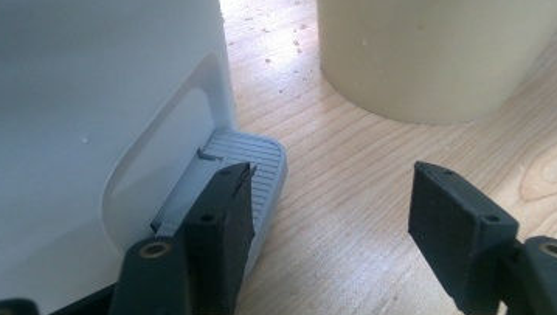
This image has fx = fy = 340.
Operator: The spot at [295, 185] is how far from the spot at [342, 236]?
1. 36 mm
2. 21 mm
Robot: 1. 36 mm
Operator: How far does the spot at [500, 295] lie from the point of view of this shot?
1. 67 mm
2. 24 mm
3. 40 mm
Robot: 1. 67 mm
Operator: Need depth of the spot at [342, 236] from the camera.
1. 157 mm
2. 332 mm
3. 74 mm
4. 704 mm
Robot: 1. 157 mm
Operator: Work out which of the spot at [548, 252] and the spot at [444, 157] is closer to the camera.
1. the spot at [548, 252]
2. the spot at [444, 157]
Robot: 1. the spot at [548, 252]
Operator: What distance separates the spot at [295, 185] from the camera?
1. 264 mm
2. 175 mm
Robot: 2. 175 mm
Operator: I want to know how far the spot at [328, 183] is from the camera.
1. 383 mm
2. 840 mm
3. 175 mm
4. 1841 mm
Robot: 3. 175 mm
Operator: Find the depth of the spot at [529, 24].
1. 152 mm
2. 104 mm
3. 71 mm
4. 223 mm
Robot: 1. 152 mm
